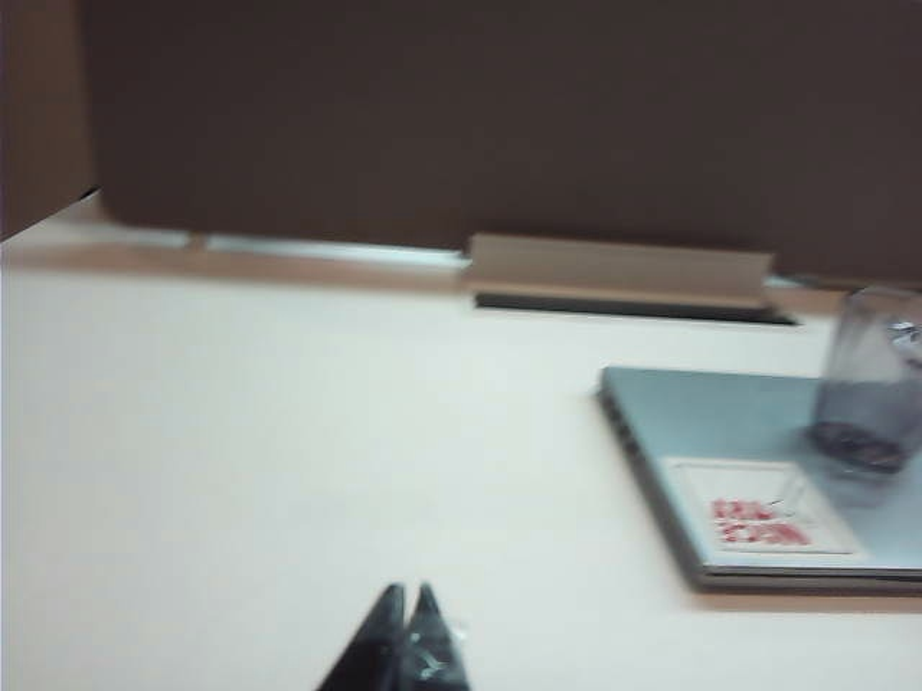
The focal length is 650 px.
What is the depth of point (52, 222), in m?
0.808
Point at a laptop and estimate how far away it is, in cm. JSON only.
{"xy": [721, 418], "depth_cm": 48.1}
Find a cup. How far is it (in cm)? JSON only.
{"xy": [867, 380], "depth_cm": 42.0}
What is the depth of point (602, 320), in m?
0.699
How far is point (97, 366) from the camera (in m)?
0.504
